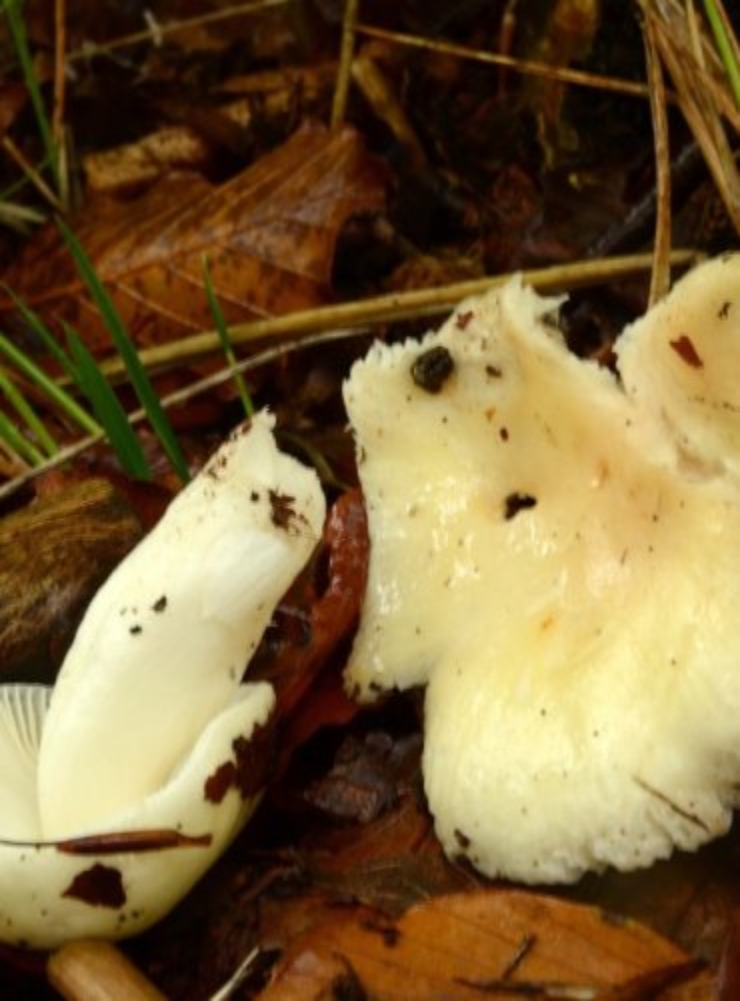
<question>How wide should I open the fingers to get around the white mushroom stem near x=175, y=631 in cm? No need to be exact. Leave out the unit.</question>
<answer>2</answer>
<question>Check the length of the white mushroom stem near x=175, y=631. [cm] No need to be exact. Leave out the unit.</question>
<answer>6</answer>
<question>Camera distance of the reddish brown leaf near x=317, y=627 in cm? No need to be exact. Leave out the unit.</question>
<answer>28</answer>
